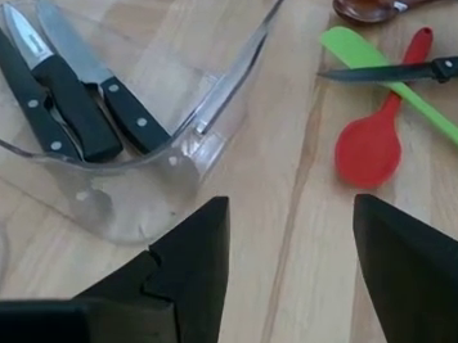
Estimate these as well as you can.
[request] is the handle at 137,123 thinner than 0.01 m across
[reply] no
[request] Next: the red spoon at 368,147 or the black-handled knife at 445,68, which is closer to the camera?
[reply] red spoon
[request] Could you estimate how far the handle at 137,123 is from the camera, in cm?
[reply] 26.0
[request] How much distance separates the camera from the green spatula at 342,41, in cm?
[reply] 32.2
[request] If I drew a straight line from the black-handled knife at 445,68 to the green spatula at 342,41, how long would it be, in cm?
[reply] 8.3
